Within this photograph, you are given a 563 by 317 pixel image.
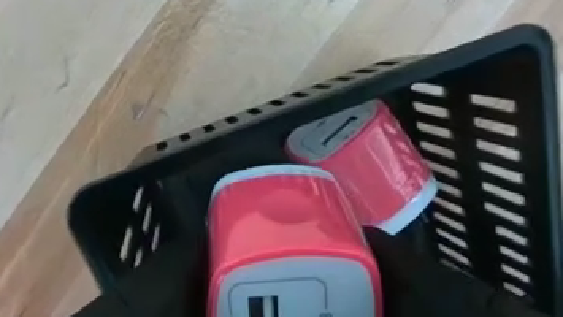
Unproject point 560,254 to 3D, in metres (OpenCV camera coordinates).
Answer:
(0.075, 0.026, 0.144)

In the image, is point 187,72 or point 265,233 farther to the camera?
point 187,72

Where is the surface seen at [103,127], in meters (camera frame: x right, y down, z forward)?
(-0.054, -0.009, 0.150)

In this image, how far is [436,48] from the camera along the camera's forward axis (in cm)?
17.5

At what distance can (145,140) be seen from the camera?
15.6 cm

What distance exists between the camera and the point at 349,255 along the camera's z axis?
8.3 cm

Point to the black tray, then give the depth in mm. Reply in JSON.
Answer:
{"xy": [487, 167], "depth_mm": 150}

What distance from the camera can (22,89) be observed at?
0.459 feet

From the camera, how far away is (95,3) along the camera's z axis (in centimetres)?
13.8

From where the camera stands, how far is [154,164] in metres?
0.102

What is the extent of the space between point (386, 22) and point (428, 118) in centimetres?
3.3

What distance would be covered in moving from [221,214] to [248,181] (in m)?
0.011

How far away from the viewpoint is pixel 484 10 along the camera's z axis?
17.5 centimetres

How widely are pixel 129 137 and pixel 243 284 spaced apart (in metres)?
0.087

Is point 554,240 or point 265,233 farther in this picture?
point 554,240

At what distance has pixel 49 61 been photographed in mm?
139

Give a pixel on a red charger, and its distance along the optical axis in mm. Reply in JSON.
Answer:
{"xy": [292, 286], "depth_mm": 82}

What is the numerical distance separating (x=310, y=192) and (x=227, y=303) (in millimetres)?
28

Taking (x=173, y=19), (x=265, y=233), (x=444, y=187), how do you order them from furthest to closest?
1. (x=444, y=187)
2. (x=173, y=19)
3. (x=265, y=233)
